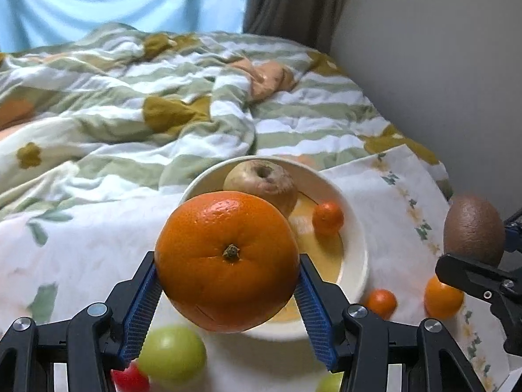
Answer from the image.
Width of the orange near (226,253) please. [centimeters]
5

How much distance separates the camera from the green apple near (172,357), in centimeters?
16

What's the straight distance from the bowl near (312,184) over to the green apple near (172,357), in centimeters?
24

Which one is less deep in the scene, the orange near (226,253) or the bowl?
orange

